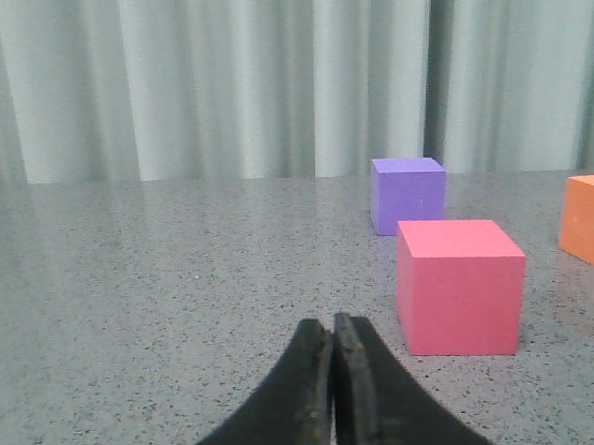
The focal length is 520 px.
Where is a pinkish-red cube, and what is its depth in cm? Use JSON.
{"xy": [460, 267], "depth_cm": 27.8}
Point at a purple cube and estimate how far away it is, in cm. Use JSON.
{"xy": [407, 187], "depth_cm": 46.8}
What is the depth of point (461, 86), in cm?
66.8
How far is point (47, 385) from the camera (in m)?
0.276
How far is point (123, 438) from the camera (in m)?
0.238
